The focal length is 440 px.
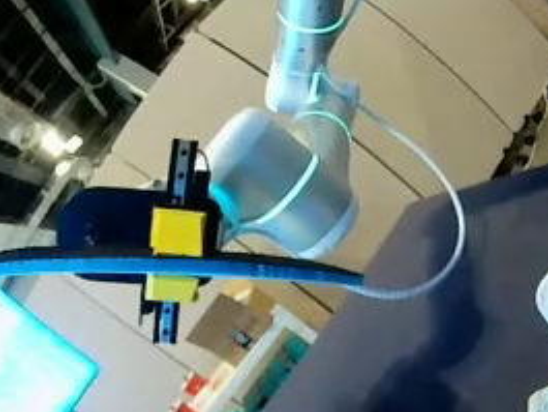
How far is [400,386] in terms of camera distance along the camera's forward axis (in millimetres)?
583

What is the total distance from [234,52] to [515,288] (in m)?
2.068

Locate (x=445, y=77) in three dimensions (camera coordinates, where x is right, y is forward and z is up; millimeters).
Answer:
(1014, 2428, 820)

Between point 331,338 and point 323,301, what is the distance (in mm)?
1380

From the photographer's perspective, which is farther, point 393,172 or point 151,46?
point 151,46

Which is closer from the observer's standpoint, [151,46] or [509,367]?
[509,367]

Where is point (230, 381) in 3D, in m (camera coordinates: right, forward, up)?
(-0.190, 1.812, -0.772)

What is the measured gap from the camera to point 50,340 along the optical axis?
4.696 feet

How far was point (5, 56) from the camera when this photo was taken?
4.805 m

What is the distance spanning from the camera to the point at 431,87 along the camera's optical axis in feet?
7.925

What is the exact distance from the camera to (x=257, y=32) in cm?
227.6

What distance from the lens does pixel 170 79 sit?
7.426ft

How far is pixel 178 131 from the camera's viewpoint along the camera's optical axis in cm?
228.2

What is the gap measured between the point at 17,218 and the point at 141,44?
3.658 meters

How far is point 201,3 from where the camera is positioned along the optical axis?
22.884 feet

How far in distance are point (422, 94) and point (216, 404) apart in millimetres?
2014

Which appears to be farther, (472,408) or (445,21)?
(445,21)

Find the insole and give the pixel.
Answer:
(75, 263)
